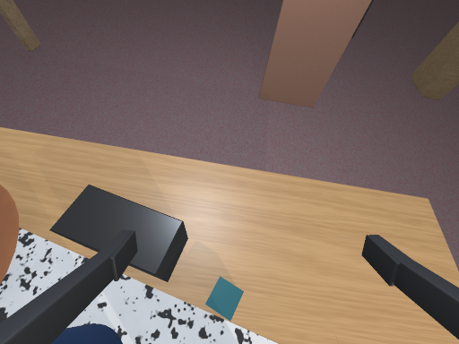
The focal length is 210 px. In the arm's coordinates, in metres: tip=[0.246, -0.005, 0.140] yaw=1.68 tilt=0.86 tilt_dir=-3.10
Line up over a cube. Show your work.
Cube: at (224, 298)
Spot straight below the gripper: (223, 279)
Error right in the picture ≈ 0.000 m
Error up in the picture ≈ -0.020 m
Picture right, in the arm's axes = (cos(yaw), sin(yaw)) = (cos(1.68), sin(1.68)) = (-0.109, 0.994)
Picture up, in the arm's axes = (-sin(yaw), cos(yaw)) = (-0.994, -0.109)
Move = error right * picture right + error up * picture up = 0.000 * (-0.109, 0.994) + (-0.020) * (-0.994, -0.109) = (0.020, 0.002) m
Goal = tip + move = (0.246, -0.005) + (0.020, 0.002) = (0.266, -0.003) m
Distance to move = sqrt(0.020^2 + 0.002^2) = 0.02010 m
Lined up before moving (within 0.02 m)? 0.02010 >= 0.02, so no
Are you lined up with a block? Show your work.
Block: at (116, 215)
Spot straight below the gripper: (223, 279)
Error right in the picture ≈ -0.114 m
Error up in the picture ≈ 0.049 m
Picture right, in the arm's axes = (cos(yaw), sin(yaw)) = (cos(1.68), sin(1.68)) = (-0.109, 0.994)
Picture up, in the arm's axes = (-sin(yaw), cos(yaw)) = (-0.994, -0.109)
Move = error right * picture right + error up * picture up = -0.114 * (-0.109, 0.994) + 0.049 * (-0.994, -0.109) = (-0.036, -0.119) m
Goal = tip + move = (0.246, -0.005) + (-0.036, -0.119) = (0.210, -0.124) m
Distance to move = sqrt((-0.036)^2 + (-0.119)^2) = 0.124 m
Lined up (within 0.02 m)? 0.124 >= 0.02, so no
